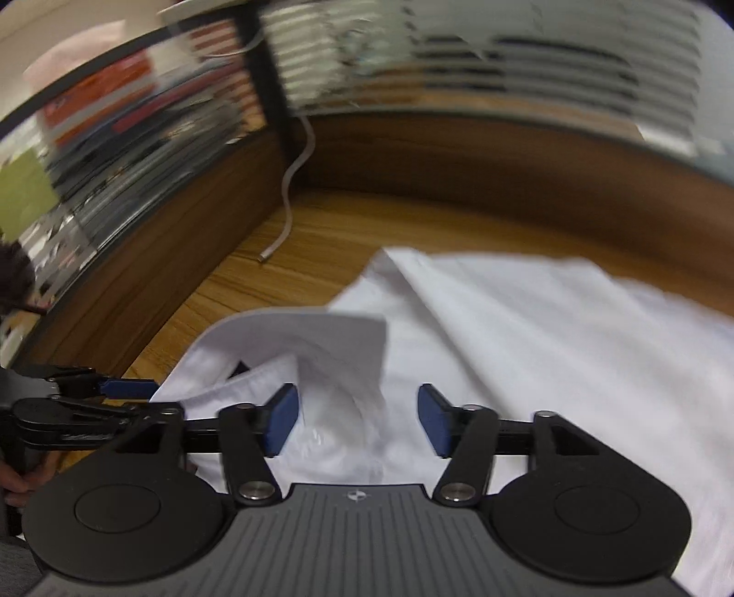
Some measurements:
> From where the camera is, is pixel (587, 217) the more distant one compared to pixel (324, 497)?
yes
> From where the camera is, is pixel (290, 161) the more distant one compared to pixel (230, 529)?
yes
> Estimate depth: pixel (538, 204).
35 cm
